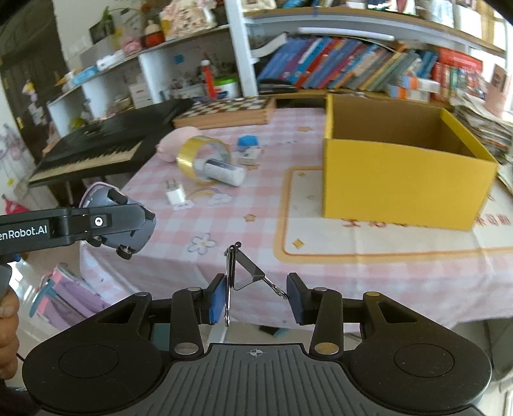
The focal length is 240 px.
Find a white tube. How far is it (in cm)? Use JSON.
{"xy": [224, 171], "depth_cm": 39.4}
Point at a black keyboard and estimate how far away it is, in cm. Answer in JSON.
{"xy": [96, 144], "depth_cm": 73.1}
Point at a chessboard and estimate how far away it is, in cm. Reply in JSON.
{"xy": [228, 108], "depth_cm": 62.6}
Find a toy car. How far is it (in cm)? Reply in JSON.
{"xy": [109, 200], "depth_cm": 14.2}
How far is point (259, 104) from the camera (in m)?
0.616
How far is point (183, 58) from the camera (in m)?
0.879
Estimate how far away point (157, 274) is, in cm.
34.7
